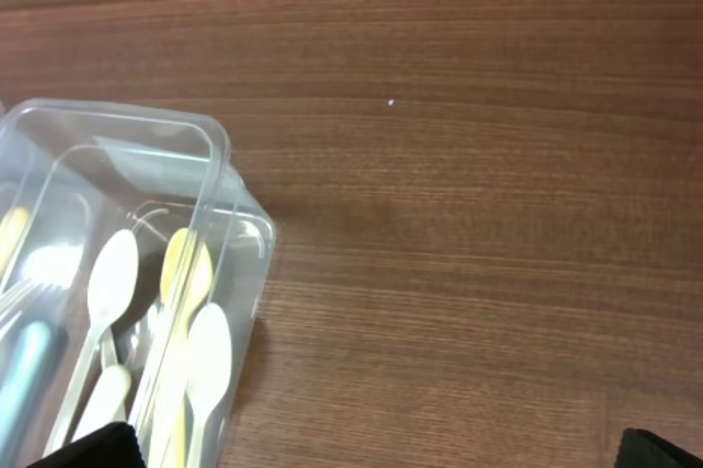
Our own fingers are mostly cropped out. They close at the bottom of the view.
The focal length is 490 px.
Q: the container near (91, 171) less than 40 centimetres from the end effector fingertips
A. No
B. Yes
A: B
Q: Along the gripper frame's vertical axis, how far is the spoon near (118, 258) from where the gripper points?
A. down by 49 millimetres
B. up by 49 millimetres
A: A
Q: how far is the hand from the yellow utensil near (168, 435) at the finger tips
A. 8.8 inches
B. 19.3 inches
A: A
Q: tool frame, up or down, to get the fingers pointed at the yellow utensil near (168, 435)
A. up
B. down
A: B
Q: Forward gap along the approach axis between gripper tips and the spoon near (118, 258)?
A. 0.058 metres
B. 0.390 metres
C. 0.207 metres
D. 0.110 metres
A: C
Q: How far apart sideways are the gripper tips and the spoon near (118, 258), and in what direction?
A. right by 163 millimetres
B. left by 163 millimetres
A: B
